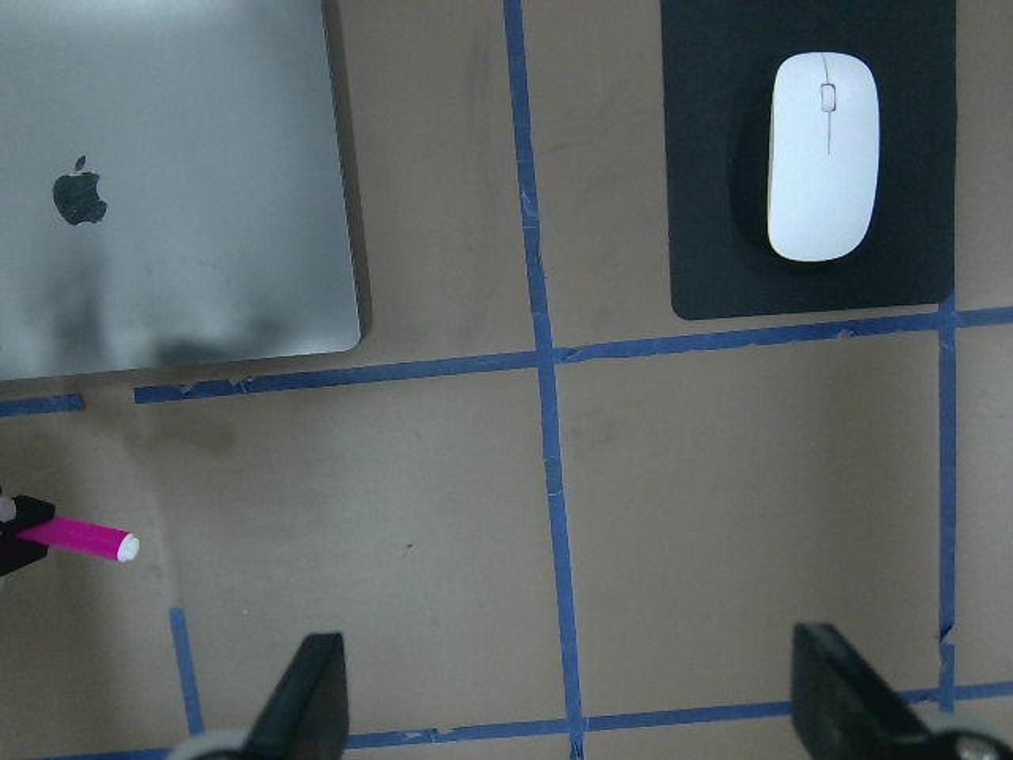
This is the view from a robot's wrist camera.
Looking at the picture, what's the actual width of the mouse? Answer in centimeters.

5.9 centimeters

Depth of the mouse from the viewer? Answer in centimeters.

39.3 centimeters

How long is the mouse? Answer in centimeters.

11.1 centimeters

